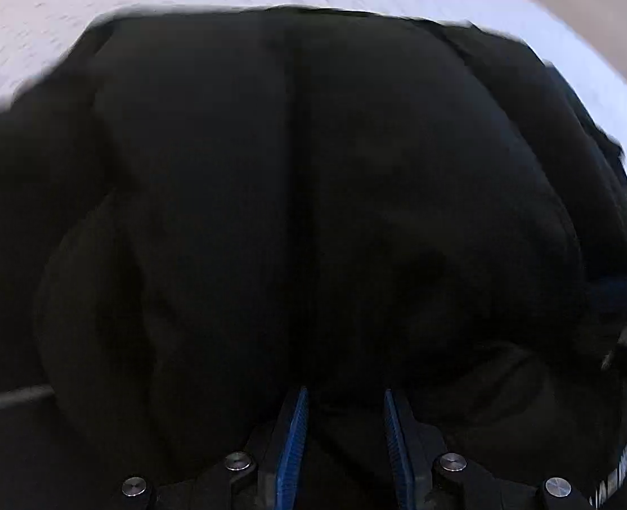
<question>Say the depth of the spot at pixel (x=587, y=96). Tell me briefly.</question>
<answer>Looks like 15.0 inches.</answer>
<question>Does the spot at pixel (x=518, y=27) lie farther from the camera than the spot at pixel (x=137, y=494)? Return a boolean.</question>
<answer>true</answer>
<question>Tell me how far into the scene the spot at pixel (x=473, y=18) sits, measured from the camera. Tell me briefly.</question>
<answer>Depth: 16.3 inches.</answer>
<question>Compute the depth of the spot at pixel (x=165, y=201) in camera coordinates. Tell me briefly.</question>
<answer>Estimated at 4.5 inches.</answer>
